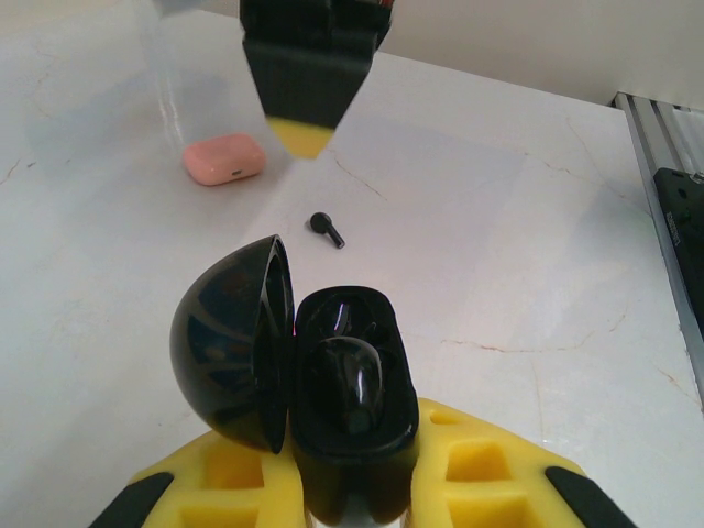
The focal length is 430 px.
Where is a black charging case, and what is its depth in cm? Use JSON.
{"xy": [347, 374], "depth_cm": 6.3}
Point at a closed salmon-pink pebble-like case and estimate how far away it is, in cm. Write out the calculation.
Position in the image: (223, 158)
Edge pixels: (185, 168), (263, 150)
Span in the image = √((263 - 185)² + (168 - 150)²) = 80 px
True span ≈ 6.1 cm
Depth = focal length × true span / span in the image = 430 × 6.1 / 80 = 32.8 cm
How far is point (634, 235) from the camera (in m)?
0.346
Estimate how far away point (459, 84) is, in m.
0.530
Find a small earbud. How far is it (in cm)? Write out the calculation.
Position in the image: (326, 230)
Edge pixels: (311, 215), (345, 242)
Span in the image = √((345 - 311)² + (242 - 215)²) = 43 px
True span ≈ 3.2 cm
Depth = focal length × true span / span in the image = 430 × 3.2 / 43 = 32.0 cm
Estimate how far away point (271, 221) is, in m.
0.310
